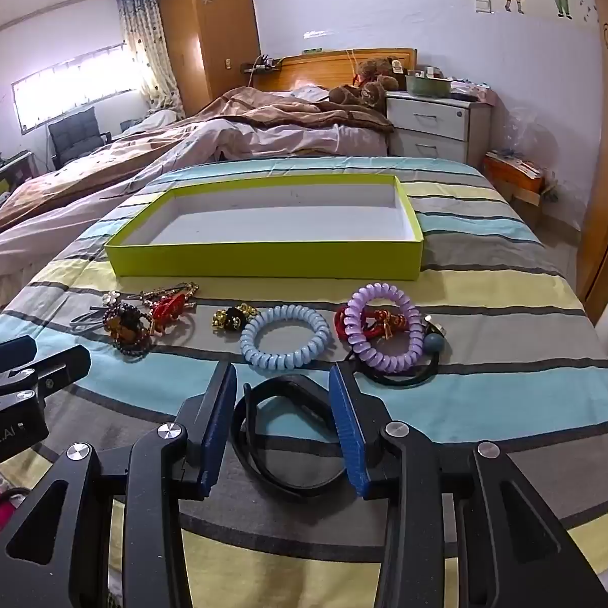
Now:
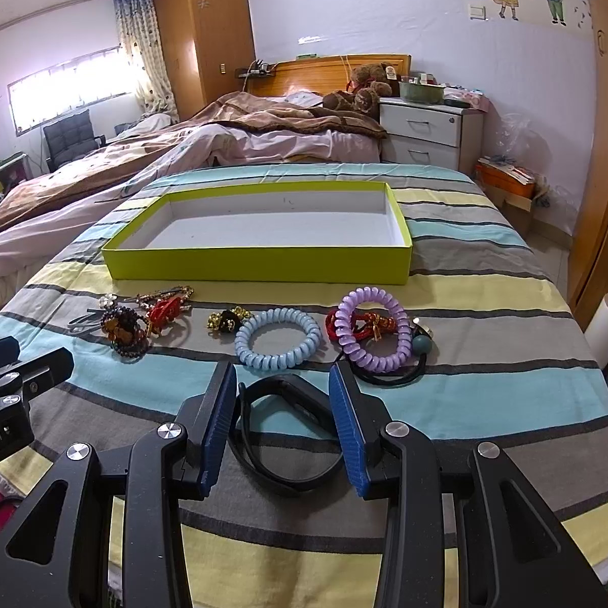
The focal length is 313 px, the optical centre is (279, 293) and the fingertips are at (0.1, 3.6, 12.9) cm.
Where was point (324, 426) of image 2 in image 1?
[332, 428]
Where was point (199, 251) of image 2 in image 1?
[204, 246]
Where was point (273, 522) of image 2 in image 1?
[278, 528]
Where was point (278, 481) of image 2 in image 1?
[284, 488]
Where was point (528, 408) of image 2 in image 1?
[541, 409]
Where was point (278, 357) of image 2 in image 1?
[285, 356]
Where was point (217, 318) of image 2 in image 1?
[222, 316]
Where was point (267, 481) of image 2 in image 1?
[273, 487]
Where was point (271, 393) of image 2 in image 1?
[277, 394]
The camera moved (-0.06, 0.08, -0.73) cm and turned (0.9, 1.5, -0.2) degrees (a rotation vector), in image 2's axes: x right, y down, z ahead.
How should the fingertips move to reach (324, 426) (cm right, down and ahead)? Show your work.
In image 1: (332, 428)
Lens distortion: small
With the camera's turn undone = (332, 428) rotated by (-0.9, -1.5, 0.2) degrees = (323, 433)
Disparity in y = 433 - 426 = 7 px, too small to triangulate
Depth by eye ≈ 14.7 cm
Right of the camera ≈ 2.3 cm
Down from the camera ≈ 6.7 cm
Offset = (right, down, depth) - fingertips = (2.3, 6.7, 14.7) - (0.1, 3.6, 12.9) = (2.2, 3.1, 1.8) cm
If I closed now, would that point be between the fingertips? no
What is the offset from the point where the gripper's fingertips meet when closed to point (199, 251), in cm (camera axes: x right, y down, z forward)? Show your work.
In image 1: (204, 246)
Lens distortion: small
With the camera's turn undone = (204, 246) rotated by (-0.9, -1.5, 0.2) degrees = (196, 250)
Disparity in x = 196 - 199 = -3 px, too small to triangulate
Depth by eye ≈ 24.3 cm
Right of the camera ≈ -6.4 cm
Down from the camera ≈ -3.3 cm
Offset = (right, down, depth) - fingertips = (-6.4, -3.3, 24.3) - (0.1, 3.6, 12.9) = (-6.5, -6.9, 11.4) cm
If I closed now, would that point be between the fingertips? no
